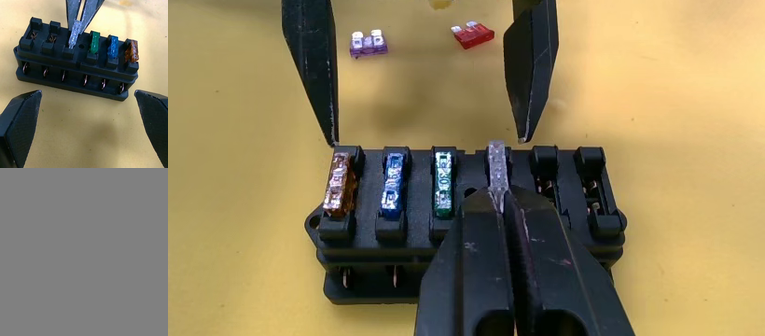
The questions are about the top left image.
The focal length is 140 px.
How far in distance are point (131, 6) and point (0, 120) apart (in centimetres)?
23.1

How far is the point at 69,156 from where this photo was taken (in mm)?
97

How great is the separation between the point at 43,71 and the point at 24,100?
45 mm

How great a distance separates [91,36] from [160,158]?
0.095 m

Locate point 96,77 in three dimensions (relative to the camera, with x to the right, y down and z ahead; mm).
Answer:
(10, -6, 112)

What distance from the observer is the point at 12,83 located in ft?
0.382

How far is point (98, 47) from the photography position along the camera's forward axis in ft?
0.383

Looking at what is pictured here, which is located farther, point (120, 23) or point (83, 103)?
point (120, 23)

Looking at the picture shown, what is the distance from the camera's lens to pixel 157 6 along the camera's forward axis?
0.751 feet

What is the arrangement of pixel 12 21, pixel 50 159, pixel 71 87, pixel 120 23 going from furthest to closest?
pixel 120 23, pixel 12 21, pixel 71 87, pixel 50 159

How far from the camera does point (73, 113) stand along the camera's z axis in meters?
0.114

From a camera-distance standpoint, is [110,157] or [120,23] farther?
[120,23]

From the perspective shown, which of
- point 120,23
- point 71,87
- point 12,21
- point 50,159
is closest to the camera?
point 50,159

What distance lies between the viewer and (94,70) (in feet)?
0.354

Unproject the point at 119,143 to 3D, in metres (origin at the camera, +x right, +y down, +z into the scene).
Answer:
(0.027, 0.046, 0.108)

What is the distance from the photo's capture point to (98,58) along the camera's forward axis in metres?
0.110

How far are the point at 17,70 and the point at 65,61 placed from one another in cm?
4.4

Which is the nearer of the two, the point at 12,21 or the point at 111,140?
the point at 111,140

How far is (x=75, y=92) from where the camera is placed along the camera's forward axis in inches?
4.88

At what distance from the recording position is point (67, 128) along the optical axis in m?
0.106

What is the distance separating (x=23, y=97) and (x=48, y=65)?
3.8 centimetres

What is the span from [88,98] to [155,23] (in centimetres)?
16.3

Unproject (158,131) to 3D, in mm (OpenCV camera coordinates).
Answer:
(40, 26, 76)
